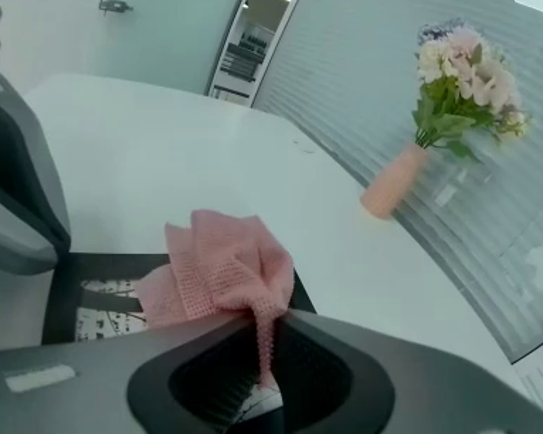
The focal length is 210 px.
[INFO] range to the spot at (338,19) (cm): 45.2
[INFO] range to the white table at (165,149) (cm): 22.6
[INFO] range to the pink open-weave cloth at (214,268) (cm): 11.6
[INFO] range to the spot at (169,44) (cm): 114.2
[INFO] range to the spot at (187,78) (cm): 137.1
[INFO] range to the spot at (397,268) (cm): 24.3
